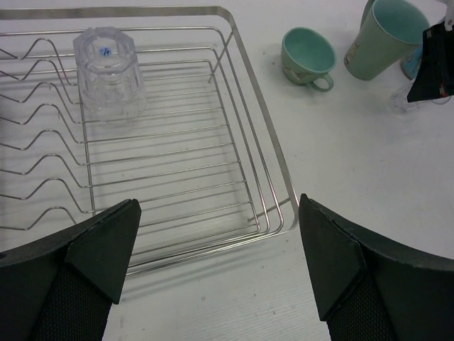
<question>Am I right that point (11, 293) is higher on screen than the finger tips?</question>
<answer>No.</answer>
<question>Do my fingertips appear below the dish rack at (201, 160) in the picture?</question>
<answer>Yes.</answer>
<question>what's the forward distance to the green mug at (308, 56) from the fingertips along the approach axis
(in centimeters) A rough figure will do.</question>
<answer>About 39 centimeters.</answer>
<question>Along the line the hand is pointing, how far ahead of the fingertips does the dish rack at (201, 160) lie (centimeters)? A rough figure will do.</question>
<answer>About 20 centimeters.</answer>
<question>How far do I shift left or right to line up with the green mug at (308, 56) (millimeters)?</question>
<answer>145 millimeters to the right.</answer>
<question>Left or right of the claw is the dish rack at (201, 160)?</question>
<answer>Left.</answer>
